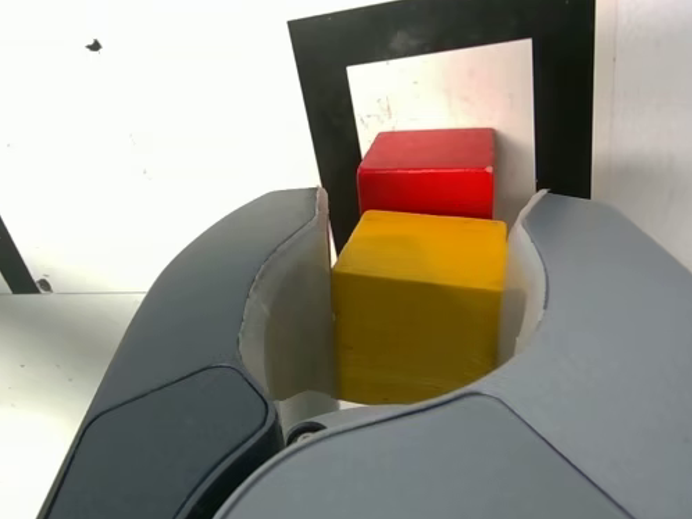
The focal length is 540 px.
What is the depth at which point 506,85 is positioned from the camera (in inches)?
7.08

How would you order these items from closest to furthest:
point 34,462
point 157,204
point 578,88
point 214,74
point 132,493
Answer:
point 132,493
point 578,88
point 214,74
point 157,204
point 34,462

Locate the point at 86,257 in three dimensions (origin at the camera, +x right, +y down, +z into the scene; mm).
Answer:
(-128, -1, 262)

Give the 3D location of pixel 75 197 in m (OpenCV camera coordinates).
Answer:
(-0.125, -0.029, 0.245)

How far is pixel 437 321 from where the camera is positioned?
0.122 meters

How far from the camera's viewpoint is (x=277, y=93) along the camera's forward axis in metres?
0.199

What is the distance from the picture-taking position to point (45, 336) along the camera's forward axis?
30.1 cm

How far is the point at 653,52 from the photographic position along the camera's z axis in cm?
16.6

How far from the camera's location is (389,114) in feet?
0.635

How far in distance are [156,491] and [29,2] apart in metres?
0.214

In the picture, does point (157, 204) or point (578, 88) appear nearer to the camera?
point (578, 88)

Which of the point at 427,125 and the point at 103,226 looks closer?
the point at 427,125

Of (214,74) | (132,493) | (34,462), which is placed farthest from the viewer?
(34,462)

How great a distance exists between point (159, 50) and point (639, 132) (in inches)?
6.78

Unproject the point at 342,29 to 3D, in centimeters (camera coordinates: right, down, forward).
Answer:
(-0.1, -7.8, 18.2)

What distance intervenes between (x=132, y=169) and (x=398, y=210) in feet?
0.420

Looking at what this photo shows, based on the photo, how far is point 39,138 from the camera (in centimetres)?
23.3

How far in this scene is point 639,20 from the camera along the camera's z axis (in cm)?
16.2

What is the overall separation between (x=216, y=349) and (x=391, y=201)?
9.9 cm

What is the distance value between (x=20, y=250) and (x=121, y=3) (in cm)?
14.6

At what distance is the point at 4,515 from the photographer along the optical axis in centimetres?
42.7

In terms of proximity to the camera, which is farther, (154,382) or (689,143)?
(689,143)

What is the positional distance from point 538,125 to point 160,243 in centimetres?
16.8
